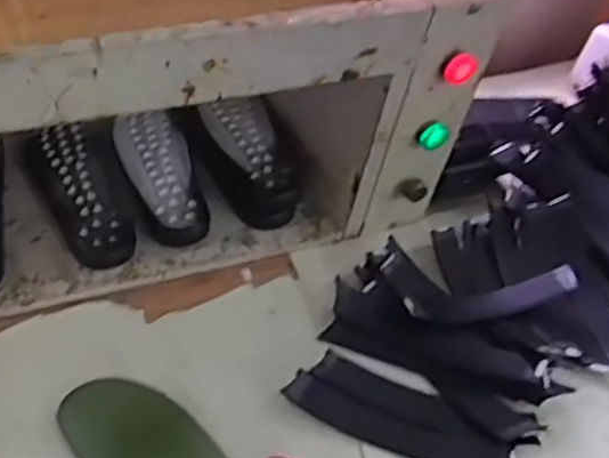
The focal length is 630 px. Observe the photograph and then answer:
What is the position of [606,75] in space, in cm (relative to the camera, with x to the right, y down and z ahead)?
(34.5, -18.3, 81.3)

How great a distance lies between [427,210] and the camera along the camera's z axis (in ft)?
2.494

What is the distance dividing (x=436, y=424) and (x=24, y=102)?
433 mm

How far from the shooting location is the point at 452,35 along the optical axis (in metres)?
0.592

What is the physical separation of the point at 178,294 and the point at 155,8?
0.308m

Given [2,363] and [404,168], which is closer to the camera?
[2,363]

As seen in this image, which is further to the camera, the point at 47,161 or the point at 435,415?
the point at 47,161

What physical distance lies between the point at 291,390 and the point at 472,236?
296 mm

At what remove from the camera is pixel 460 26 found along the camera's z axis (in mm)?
587

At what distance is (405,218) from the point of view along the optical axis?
0.747 metres

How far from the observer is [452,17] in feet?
1.890

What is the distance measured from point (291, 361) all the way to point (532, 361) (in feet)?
0.679

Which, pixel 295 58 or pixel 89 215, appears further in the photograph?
pixel 89 215

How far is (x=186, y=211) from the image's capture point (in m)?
0.663

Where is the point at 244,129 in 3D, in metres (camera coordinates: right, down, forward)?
(-0.074, -0.119, 0.749)

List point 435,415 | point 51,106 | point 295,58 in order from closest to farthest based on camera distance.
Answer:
1. point 51,106
2. point 295,58
3. point 435,415

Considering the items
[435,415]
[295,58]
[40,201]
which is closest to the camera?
[295,58]

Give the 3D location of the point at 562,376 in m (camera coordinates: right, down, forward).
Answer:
(0.219, 0.126, 0.618)

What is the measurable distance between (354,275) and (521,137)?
0.324 meters

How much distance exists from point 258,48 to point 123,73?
111mm

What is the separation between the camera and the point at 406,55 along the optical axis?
58.1cm

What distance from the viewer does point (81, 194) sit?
0.656 m

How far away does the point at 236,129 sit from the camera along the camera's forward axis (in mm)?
752
